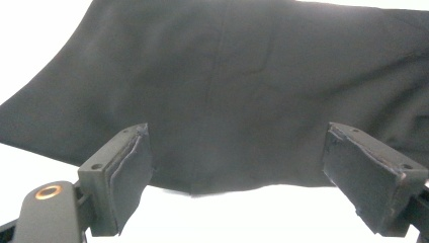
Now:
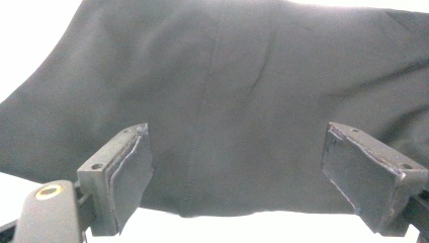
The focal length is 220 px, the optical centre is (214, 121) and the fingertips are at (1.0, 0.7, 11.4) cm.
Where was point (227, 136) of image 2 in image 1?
[231, 123]
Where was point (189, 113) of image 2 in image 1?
[197, 100]
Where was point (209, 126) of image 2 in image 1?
[215, 112]
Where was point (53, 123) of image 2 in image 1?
[68, 109]
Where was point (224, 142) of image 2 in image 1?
[229, 128]
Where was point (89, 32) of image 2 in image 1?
[102, 23]
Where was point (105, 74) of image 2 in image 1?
[119, 61]
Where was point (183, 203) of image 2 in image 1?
[191, 185]
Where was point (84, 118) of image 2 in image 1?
[98, 104]
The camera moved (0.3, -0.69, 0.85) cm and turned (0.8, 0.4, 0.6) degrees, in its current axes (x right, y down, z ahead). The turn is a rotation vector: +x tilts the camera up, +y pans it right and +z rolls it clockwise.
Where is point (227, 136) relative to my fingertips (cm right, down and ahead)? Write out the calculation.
Match in image 1: (231, 123)
Lens distortion: small
Corrected for the turn = (231, 123) rotated by (-0.8, -0.4, -0.6) degrees = (229, 126)
Shift in y = 126 - 136 = -10 px
Pixels from centre = 126 - 121 = 5 px
Depth = (focal length * move down - pixels from centre * move ahead) / shift = (220 * (-0.69) - 5 * 0.85) / (-10) = (-151.8 - 4.25) / (-10) = -156.05 / (-10) = 15.6 cm
Right of the camera = (x - centre x) * depth / focal length = (227 - 214) * 15.6 / 220 = 0.9 cm
Down from the camera = (y - centre y) * depth / focal length = (136 - 121) * 15.6 / 220 = 1.1 cm
From the fingertips = (right, down, depth) - fingertips = (0.9, 1.1, 15.6) - (1.0, 0.7, 11.4) = (-0.1, 0.4, 4.2) cm
If I closed now, would that point be between the fingertips? no
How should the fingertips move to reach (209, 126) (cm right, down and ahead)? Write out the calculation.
Match in image 1: (215, 112)
Lens distortion: small, but the point shifts too little to triangulate reliably
Depth ≈ 14.9 cm
Right of the camera = (x - centre x) * depth / focal length = (209 - 214) * 14.9 / 220 = -0.3 cm
Down from the camera = (y - centre y) * depth / focal length = (126 - 121) * 14.9 / 220 = 0.3 cm
From the fingertips = (right, down, depth) - fingertips = (-0.3, 0.3, 14.9) - (1.0, 0.7, 11.4) = (-1.3, -0.4, 3.5) cm
If I closed now, would that point be between the fingertips? no
